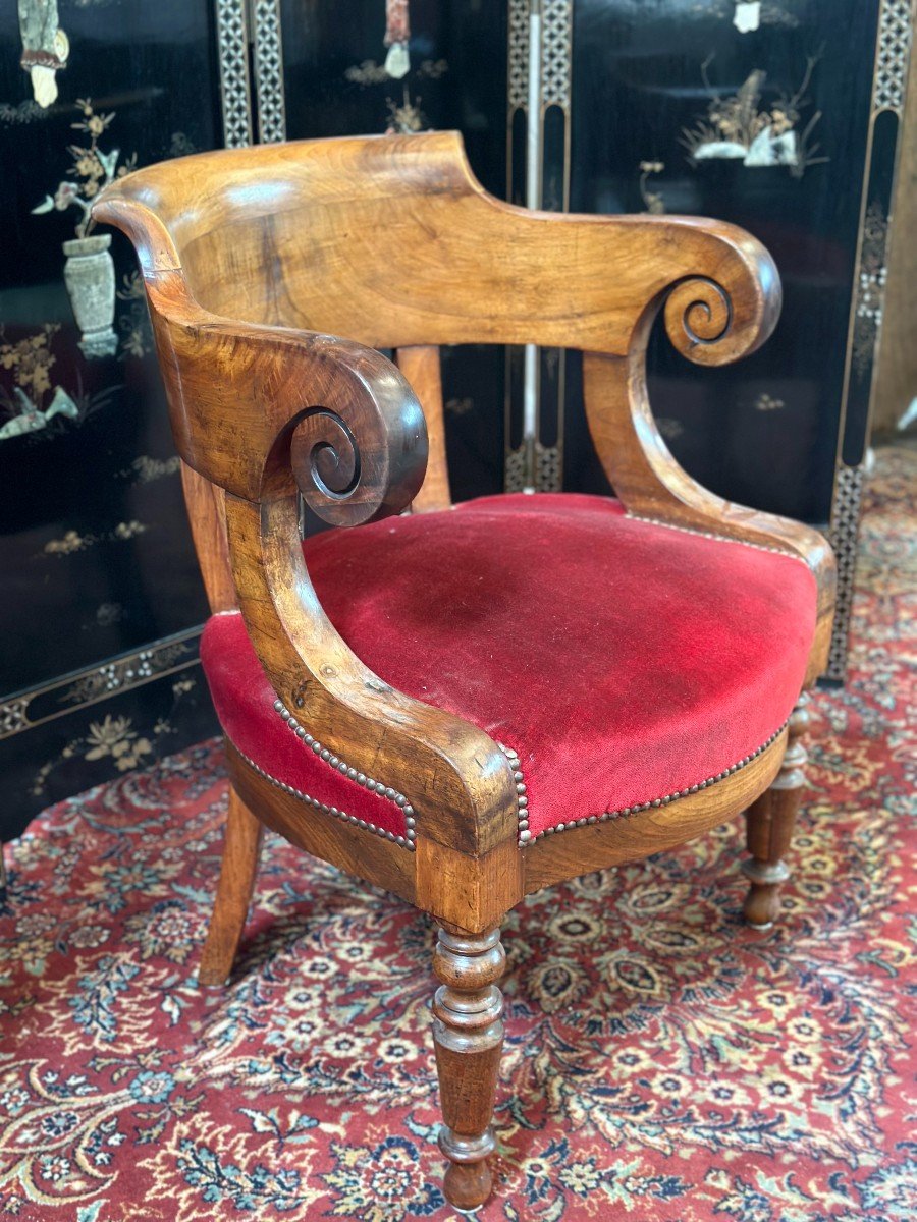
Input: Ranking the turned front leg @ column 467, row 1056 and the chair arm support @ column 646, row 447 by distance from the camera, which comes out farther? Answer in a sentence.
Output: As for the turned front leg @ column 467, row 1056 and the chair arm support @ column 646, row 447, the farther away is the chair arm support.
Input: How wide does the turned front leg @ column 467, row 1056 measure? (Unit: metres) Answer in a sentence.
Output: Side to side, the width of the turned front leg @ column 467, row 1056 is about 0.05 m.
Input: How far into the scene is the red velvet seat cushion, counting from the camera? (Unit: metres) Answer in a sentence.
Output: Looking through the camera, the red velvet seat cushion is about 1.76 m away.
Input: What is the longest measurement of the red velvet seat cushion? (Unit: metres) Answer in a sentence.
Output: The longest measurement of the red velvet seat cushion is around 0.52 m.
